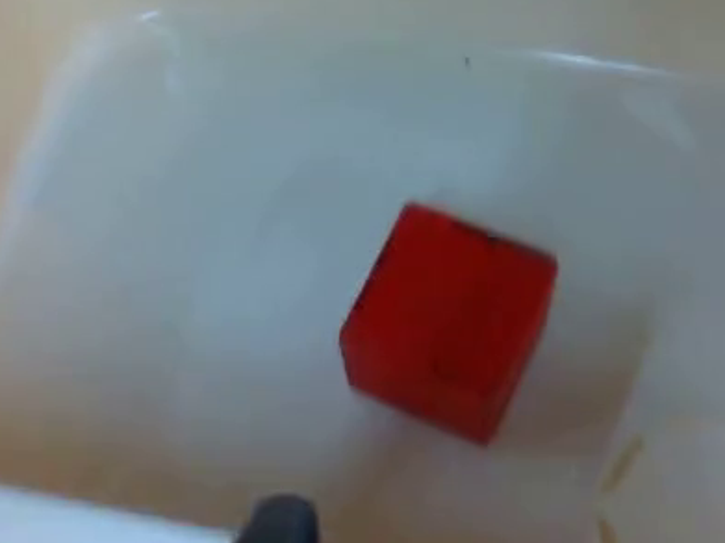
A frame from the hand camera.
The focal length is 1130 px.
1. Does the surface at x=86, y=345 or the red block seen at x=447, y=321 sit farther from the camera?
Between the surface at x=86, y=345 and the red block seen at x=447, y=321, the more distant from the lens is the surface at x=86, y=345.
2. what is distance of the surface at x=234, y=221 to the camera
Looking through the camera, the surface at x=234, y=221 is about 0.401 m away.
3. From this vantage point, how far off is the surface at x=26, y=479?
From the lens, the surface at x=26, y=479 is about 0.364 m away.
